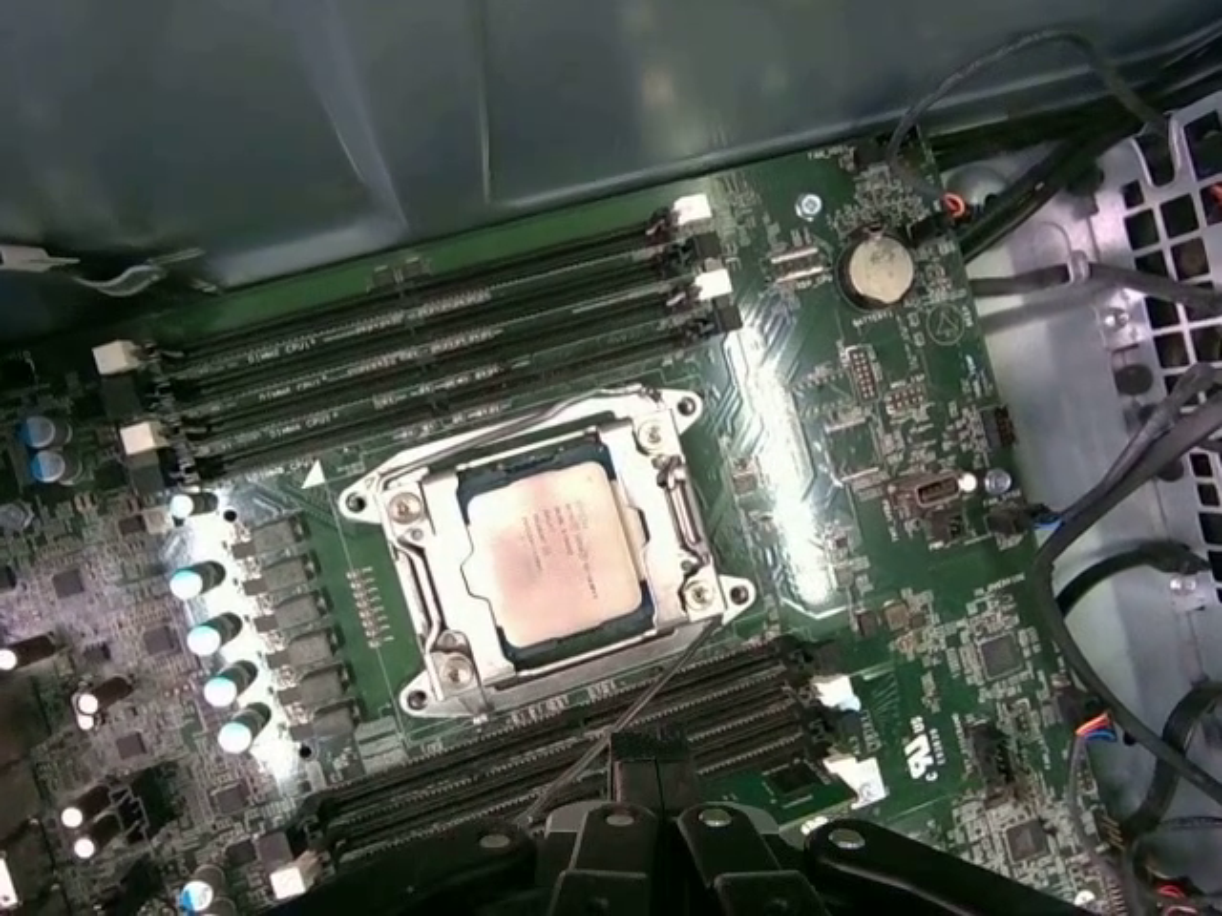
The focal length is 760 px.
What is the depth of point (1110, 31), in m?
0.200
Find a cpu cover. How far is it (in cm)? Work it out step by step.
Location: (674, 502)
Edges: (406, 595), (698, 507)
Span in pixels = √((698 − 406)² + (595 − 507)²) = 305 px
True span ≈ 8.3 cm
Distance = focal length × true span ÷ span in pixels = 760 × 8.3 ÷ 305 = 20.7 cm
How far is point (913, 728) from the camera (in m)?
0.226
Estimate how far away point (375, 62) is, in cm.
11.9
